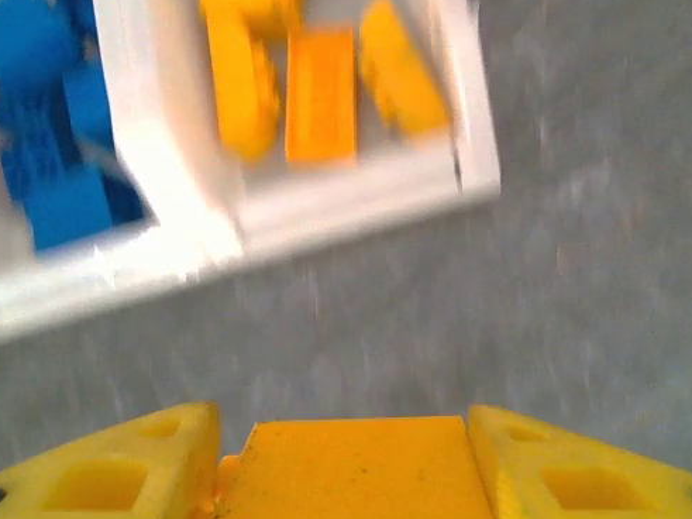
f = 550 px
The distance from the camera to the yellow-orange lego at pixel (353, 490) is 79 mm.
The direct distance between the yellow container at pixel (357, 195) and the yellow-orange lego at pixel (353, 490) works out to 146 mm.
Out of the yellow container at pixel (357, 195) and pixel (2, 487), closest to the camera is pixel (2, 487).
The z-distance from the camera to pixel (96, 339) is 271 mm.
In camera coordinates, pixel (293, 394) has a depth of 247 mm.
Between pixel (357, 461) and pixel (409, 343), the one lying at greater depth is pixel (409, 343).
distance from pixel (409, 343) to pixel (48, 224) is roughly 169 mm
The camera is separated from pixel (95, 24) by 251 mm.
